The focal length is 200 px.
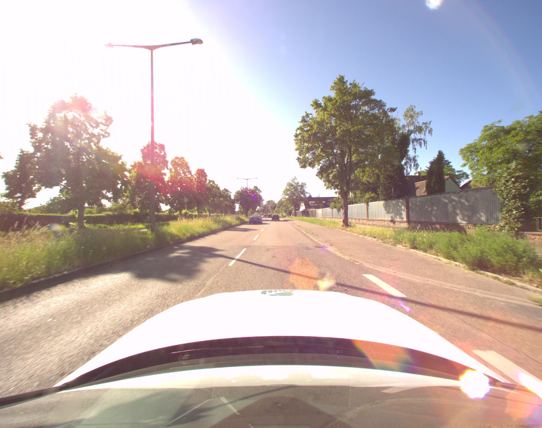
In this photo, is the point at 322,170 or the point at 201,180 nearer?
the point at 322,170

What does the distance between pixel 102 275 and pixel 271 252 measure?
5.22m

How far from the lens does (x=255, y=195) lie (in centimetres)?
5157

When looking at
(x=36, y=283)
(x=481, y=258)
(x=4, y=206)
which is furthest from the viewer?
(x=4, y=206)

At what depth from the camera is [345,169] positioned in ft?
45.4

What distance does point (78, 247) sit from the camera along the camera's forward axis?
6209 mm

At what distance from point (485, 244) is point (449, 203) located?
692 cm

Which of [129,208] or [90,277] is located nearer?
[90,277]

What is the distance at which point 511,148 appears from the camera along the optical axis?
2224 cm

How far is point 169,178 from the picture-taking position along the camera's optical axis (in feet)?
144

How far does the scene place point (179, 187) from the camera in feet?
147

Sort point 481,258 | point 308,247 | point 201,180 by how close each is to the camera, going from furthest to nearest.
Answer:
point 201,180 > point 308,247 > point 481,258

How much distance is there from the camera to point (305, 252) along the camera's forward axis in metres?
8.16

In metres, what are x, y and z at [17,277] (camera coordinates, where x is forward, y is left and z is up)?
(4.30, 5.45, -1.34)

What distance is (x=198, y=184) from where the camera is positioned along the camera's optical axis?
56750mm

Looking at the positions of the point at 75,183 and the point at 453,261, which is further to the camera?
the point at 75,183

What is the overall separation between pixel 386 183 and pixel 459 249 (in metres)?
13.4

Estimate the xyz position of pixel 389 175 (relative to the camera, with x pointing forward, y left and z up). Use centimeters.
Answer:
(1726, -974, 315)

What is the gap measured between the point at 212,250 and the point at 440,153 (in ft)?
45.3

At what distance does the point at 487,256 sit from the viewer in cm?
474

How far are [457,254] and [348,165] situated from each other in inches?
498

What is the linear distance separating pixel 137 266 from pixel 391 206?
653 inches

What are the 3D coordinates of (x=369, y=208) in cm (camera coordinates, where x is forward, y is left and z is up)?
(1970, -916, 38)
